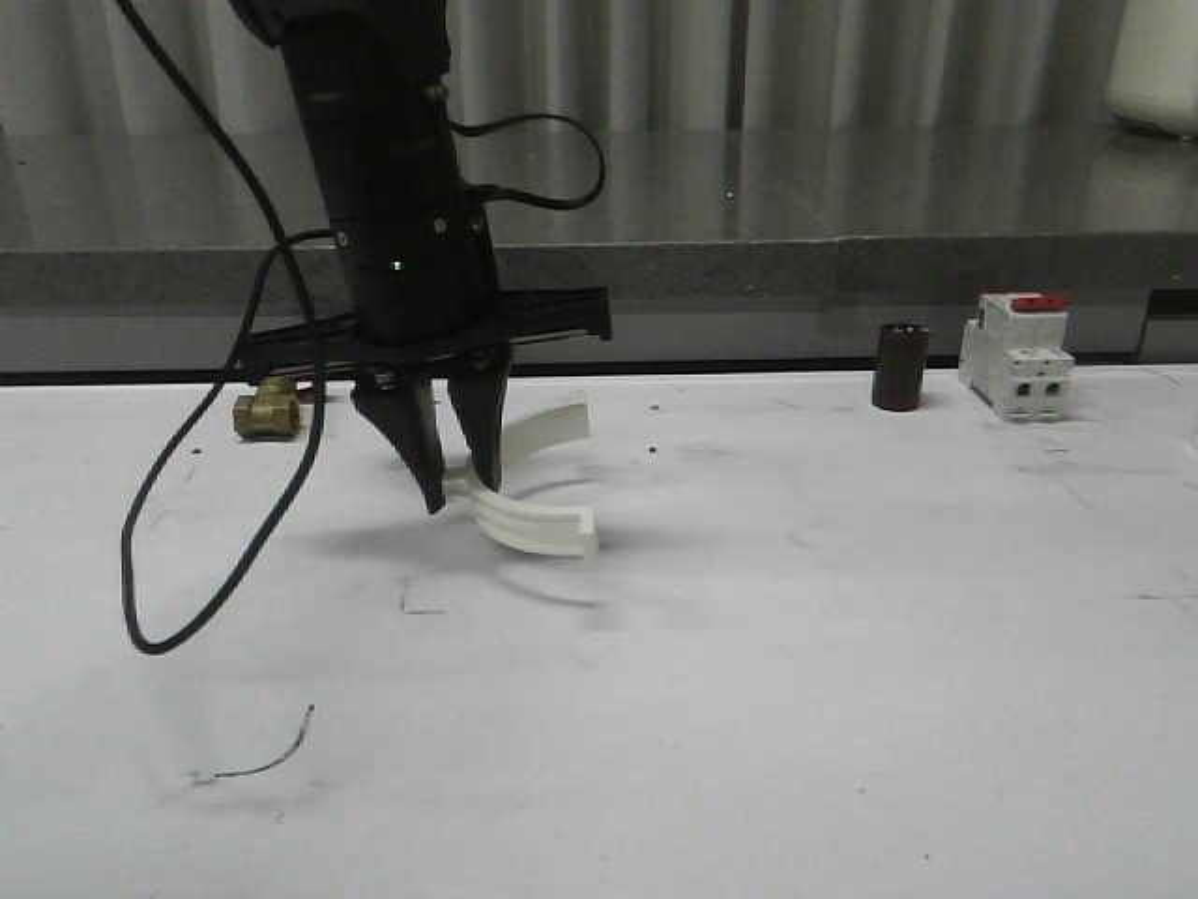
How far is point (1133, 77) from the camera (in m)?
1.046
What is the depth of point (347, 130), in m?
0.345
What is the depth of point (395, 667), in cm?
36.8
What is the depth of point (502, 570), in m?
0.432
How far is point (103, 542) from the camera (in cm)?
46.1
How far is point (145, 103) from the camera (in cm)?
120.1
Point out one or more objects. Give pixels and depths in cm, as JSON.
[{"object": "white container background", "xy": [1154, 75], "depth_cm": 101.4}]
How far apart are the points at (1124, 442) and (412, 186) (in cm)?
44.0
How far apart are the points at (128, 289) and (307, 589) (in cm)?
32.7
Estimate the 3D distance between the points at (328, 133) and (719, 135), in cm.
94.0
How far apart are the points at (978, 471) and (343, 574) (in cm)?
34.7
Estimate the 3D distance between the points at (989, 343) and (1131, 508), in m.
0.146
